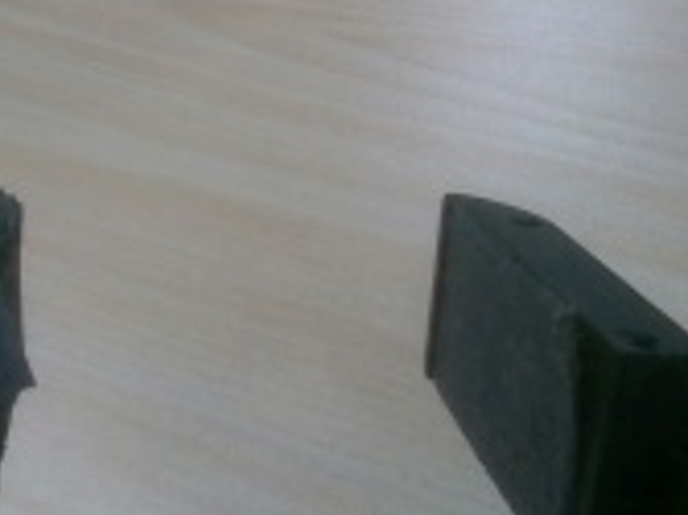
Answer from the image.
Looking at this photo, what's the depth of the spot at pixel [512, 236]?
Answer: 9.5 centimeters
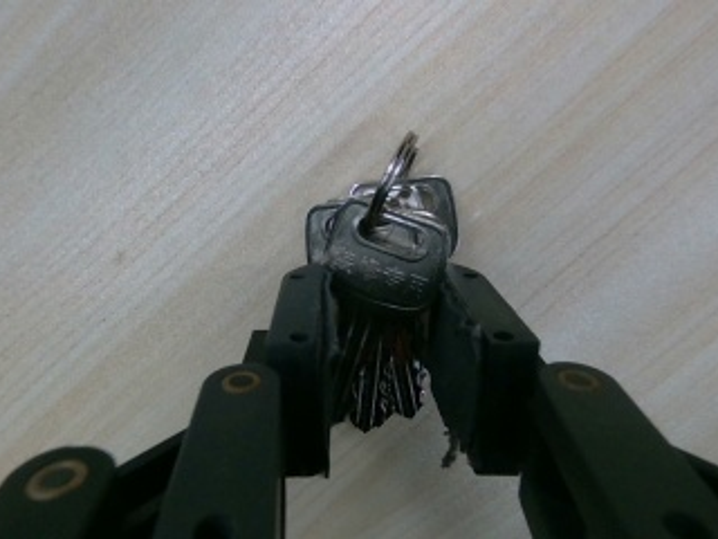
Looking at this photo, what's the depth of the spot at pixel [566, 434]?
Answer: 6.0 centimeters
